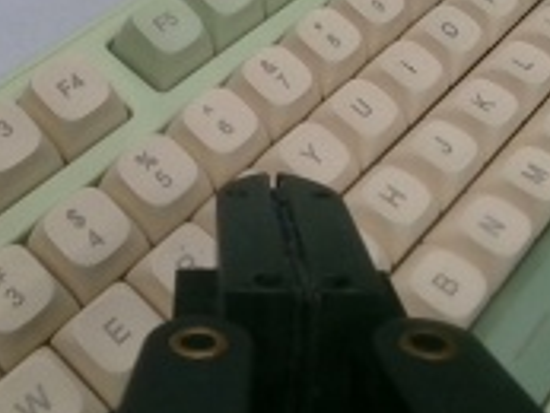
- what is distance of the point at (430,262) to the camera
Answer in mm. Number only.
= 143
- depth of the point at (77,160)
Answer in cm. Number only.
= 14.4
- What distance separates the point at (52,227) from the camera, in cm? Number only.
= 12.7
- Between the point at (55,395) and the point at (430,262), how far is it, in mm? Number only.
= 77
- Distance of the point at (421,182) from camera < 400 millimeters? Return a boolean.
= true
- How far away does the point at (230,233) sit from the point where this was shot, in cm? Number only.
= 8.3
